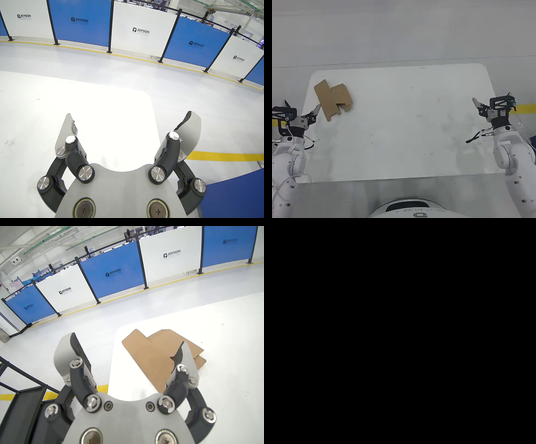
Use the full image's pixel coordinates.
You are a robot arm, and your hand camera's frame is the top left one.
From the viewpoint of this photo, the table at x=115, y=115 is 0.35 meters away.
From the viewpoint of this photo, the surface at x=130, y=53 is 2.41 meters away.
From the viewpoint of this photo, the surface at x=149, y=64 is 2.40 meters away.
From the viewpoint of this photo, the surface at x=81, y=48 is 2.40 meters away.
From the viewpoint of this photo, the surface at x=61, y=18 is 2.02 meters away.
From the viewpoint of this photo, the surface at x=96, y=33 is 2.19 meters away.
